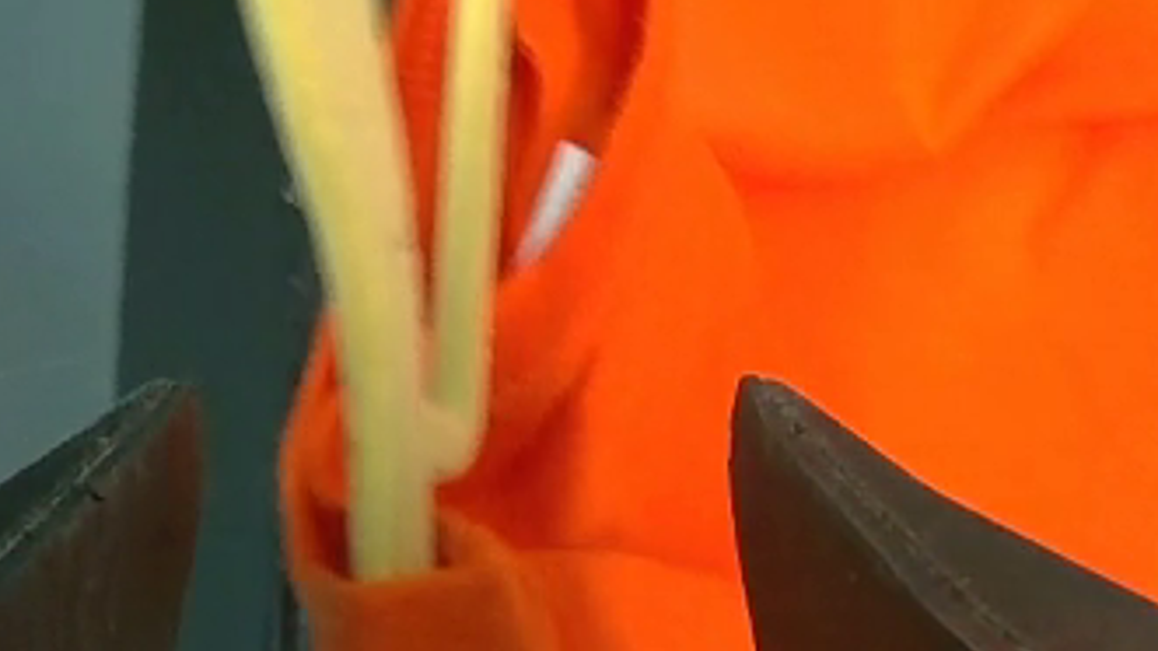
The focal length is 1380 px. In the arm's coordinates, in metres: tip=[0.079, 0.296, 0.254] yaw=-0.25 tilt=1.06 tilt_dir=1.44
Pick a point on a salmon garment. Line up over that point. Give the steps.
Salmon garment: at (1093, 127)
Where the gripper would land: (464, 409)
Error right in the picture ≈ 0.117 m
Error up in the picture ≈ 0.082 m
Picture right, in the arm's axes = (cos(yaw), sin(yaw)) = (cos(-0.25), sin(-0.25)) = (0.969, -0.247)
Picture up, in the arm's axes = (-sin(yaw), cos(yaw)) = (0.247, 0.969)
Move = error right · picture right + error up · picture up = 0.117 · (0.969, -0.247) + 0.082 · (0.247, 0.969) = (0.134, 0.051) m
Target = tip + move = (0.079, 0.296) + (0.134, 0.051) = (0.213, 0.347) m
Length of the move = √(0.134² + 0.051²) = 0.143 m
Lined up to begin with (within 0.02 m)? 0.143 ≥ 0.02, so no
